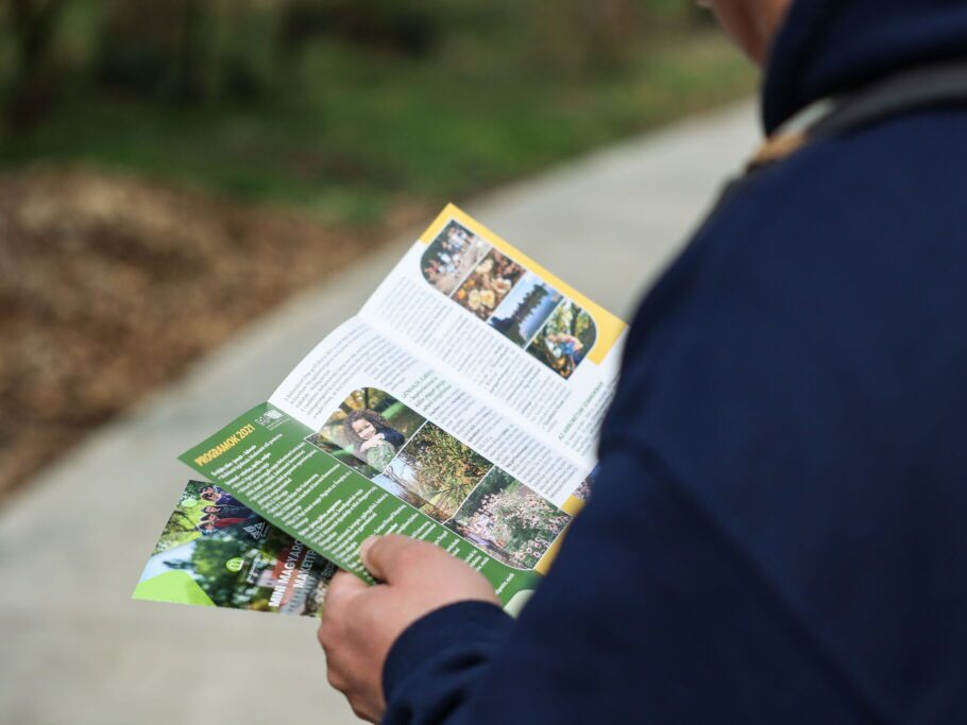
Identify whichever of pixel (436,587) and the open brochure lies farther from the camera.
the open brochure
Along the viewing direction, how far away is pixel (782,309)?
842 mm
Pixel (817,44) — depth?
883 mm
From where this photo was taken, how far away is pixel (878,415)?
837 mm
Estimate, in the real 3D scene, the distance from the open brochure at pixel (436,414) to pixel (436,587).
209 mm
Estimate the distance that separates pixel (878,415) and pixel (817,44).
164 mm
